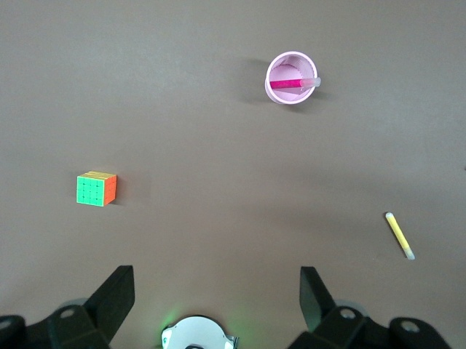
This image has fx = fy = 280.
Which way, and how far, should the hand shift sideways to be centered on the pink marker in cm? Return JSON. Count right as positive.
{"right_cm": 12.6}

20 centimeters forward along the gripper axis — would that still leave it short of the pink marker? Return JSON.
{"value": true}

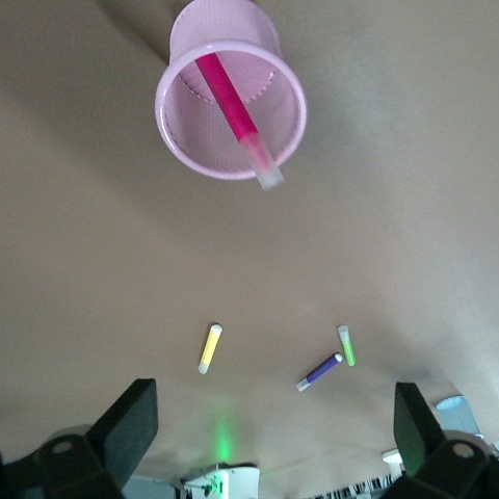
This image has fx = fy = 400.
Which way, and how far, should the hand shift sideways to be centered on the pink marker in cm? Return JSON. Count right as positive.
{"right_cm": -1.5}

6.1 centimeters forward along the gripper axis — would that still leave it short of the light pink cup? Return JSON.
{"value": true}

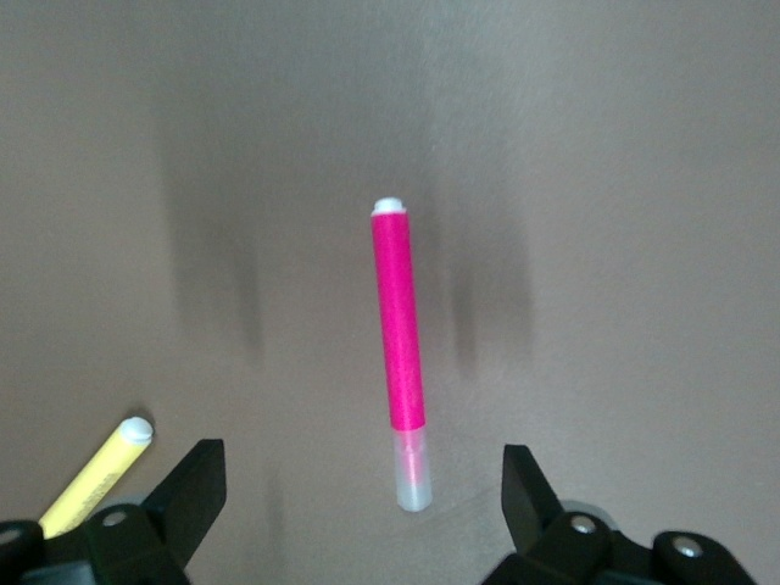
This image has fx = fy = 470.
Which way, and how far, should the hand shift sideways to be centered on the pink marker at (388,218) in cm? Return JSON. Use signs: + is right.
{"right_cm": 0.8}

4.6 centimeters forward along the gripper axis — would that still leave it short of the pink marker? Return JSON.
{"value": false}

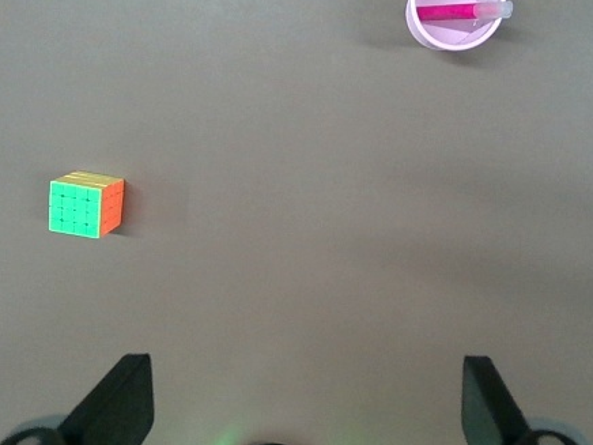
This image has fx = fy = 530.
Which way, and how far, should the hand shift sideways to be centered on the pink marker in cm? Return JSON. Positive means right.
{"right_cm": 14.7}

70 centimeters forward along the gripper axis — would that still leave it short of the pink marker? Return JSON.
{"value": false}

